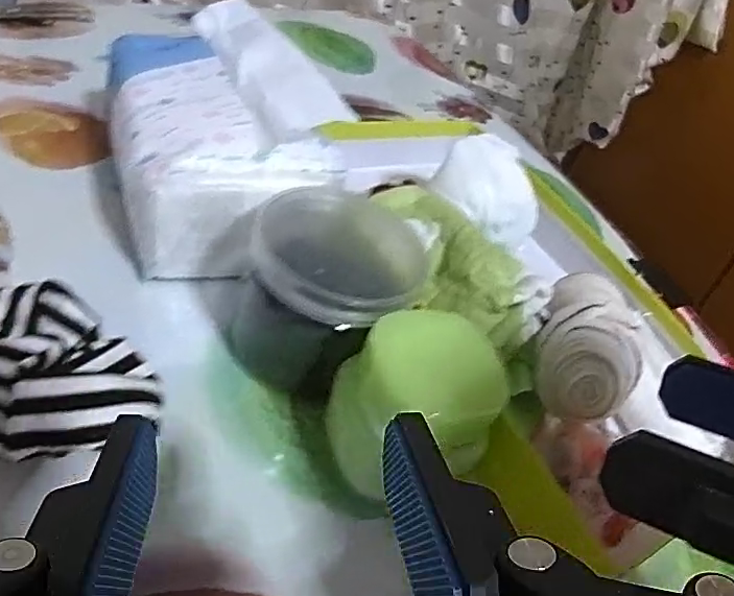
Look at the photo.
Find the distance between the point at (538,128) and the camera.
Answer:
1.086 metres.
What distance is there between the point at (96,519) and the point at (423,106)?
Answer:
0.468 metres.
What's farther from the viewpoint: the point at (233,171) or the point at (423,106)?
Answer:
The point at (423,106).
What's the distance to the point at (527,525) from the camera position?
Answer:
0.238 metres.
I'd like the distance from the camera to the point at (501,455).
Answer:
0.245 metres.
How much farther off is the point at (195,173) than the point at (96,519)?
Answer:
0.164 metres.
